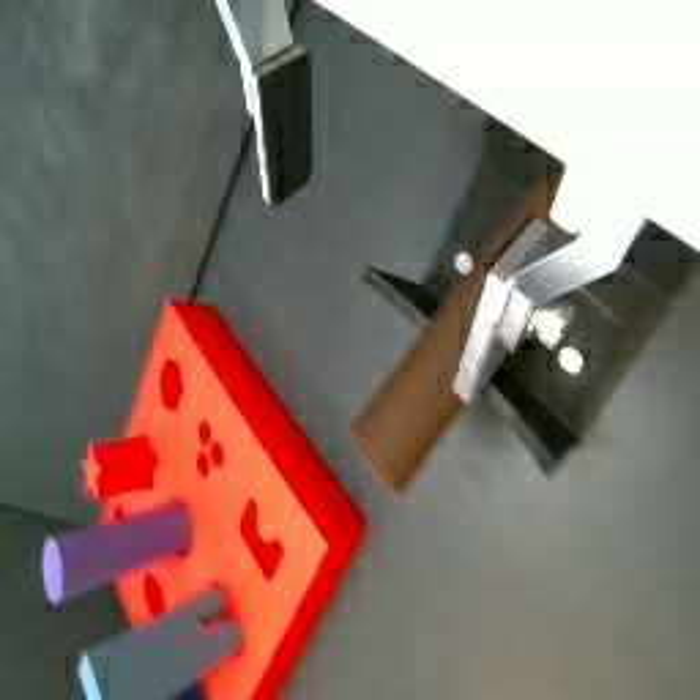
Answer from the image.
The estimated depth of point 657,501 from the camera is 22 cm.
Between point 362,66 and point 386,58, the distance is 2 cm.
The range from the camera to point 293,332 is 37 cm.
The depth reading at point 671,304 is 21 cm.
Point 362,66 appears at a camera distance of 33 cm.
